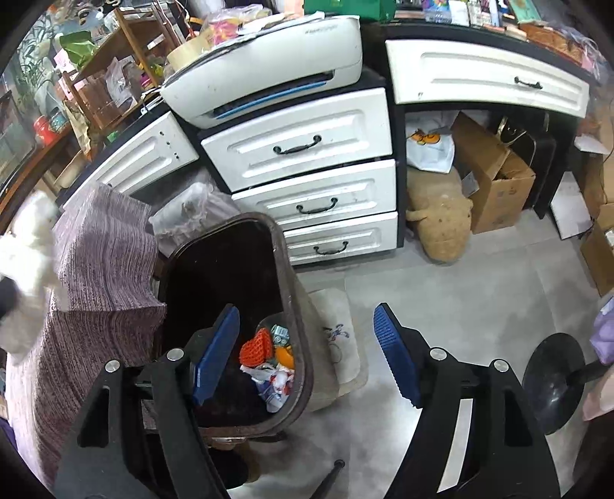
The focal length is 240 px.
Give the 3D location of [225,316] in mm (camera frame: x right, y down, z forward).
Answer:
(-38, 31, 101)

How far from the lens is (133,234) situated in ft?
0.815

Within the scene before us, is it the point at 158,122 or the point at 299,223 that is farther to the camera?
the point at 299,223

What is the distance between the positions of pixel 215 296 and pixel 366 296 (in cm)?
51.0

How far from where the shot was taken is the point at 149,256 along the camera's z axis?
0.869ft

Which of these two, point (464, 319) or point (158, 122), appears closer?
point (158, 122)

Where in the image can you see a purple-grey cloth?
(96,276)

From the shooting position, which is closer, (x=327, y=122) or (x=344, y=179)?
(x=327, y=122)

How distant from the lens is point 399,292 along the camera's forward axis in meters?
0.739

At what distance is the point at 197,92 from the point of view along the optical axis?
346 mm

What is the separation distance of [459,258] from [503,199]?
27.9 cm

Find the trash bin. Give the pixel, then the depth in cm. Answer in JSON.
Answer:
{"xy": [296, 319], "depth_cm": 22.6}

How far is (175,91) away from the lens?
1.106 ft

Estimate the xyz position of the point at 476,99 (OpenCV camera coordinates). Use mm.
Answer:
(386, -343, 355)

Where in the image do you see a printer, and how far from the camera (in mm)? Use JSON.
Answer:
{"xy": [269, 65], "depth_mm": 318}

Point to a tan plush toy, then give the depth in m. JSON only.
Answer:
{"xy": [441, 223], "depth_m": 0.630}

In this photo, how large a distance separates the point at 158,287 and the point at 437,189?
0.764 m

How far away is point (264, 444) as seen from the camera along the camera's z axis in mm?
550

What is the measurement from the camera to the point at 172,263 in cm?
33.4

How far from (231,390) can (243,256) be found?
24.9 centimetres

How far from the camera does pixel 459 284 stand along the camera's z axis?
2.234 ft
